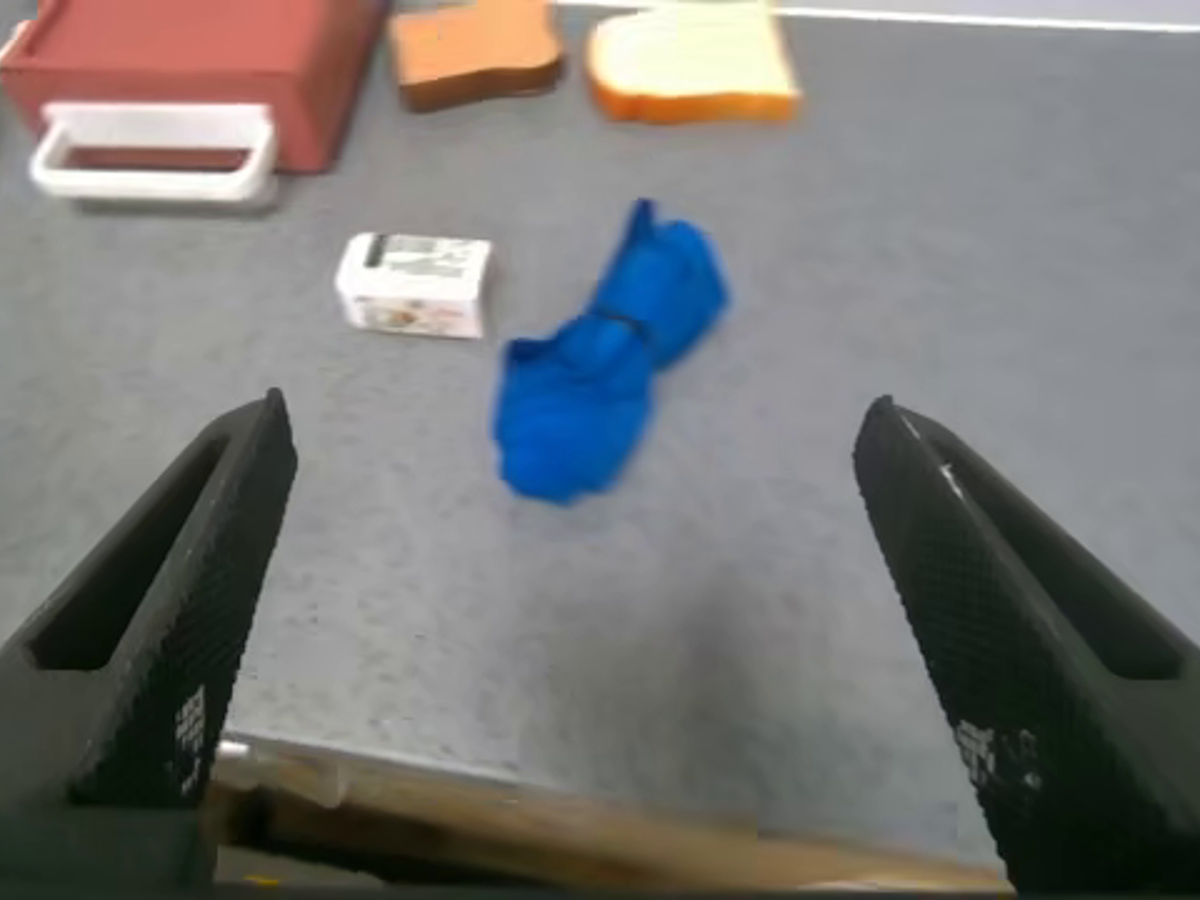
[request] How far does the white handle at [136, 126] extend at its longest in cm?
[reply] Roughly 15.5 cm at its longest.
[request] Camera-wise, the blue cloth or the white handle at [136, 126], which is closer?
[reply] Looks like the blue cloth.
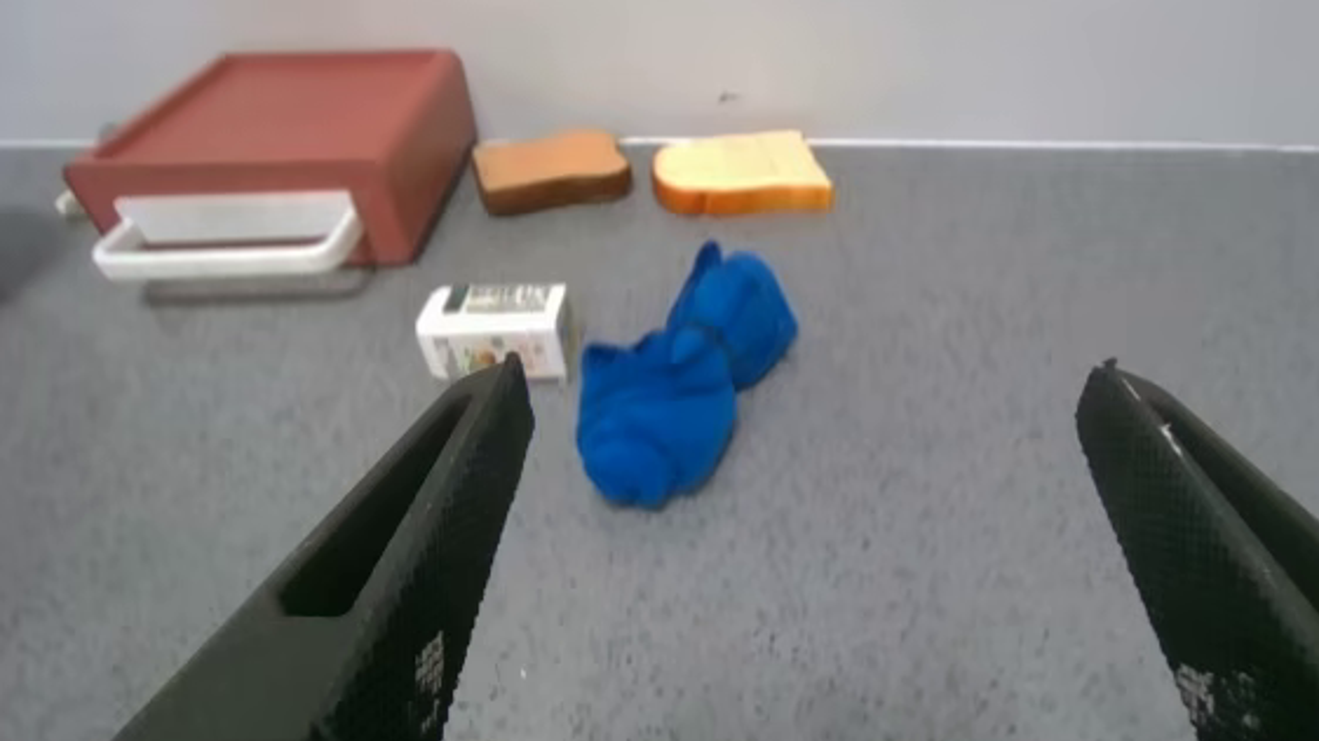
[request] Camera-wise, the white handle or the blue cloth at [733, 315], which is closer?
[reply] Looks like the blue cloth.
